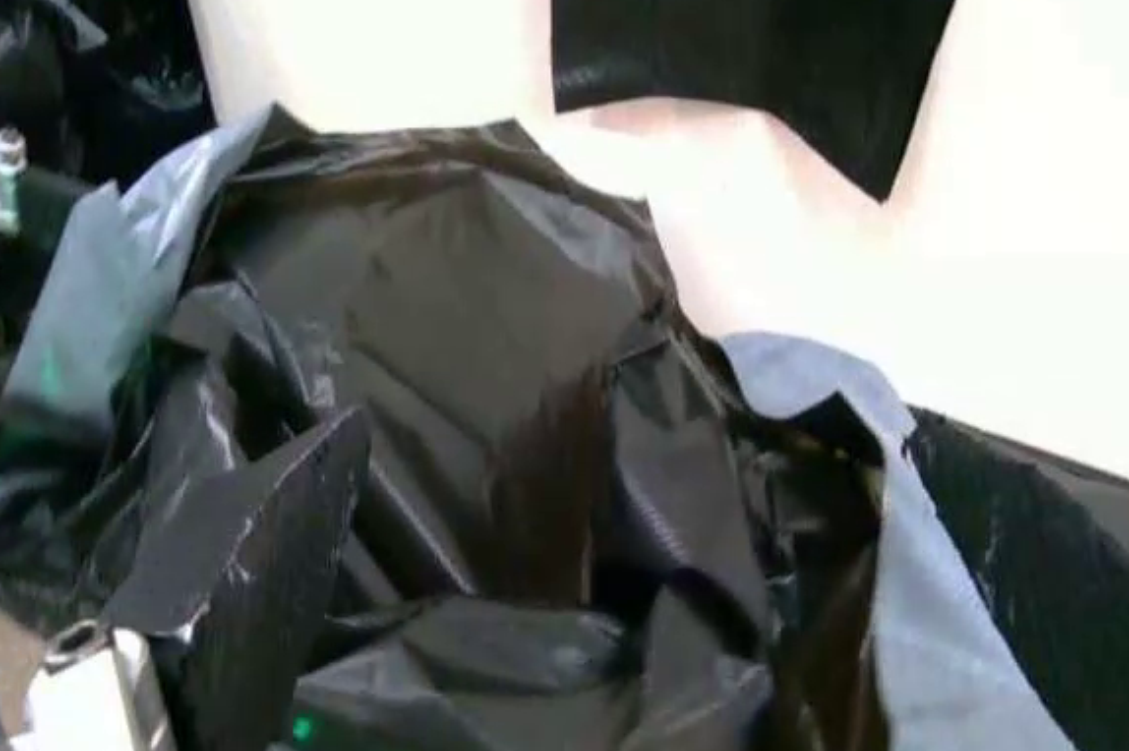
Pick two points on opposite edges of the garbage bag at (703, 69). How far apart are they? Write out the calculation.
Physical span ≈ 25.7 cm
Opposite edges: (553, 69), (929, 69)
Span in the image = 929 − 553 = 376 px
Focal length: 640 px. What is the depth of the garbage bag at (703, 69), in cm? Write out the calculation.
Depth = focal length × physical span ÷ span in the image = 640 × 25.7 ÷ 376 = 43.7 cm
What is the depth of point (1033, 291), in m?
0.486
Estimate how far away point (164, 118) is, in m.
0.696
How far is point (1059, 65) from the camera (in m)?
0.421
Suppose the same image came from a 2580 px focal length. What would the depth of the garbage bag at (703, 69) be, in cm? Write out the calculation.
Depth = focal length × physical span ÷ span in the image = 2580 × 25.7 ÷ 376 = 176.3 cm
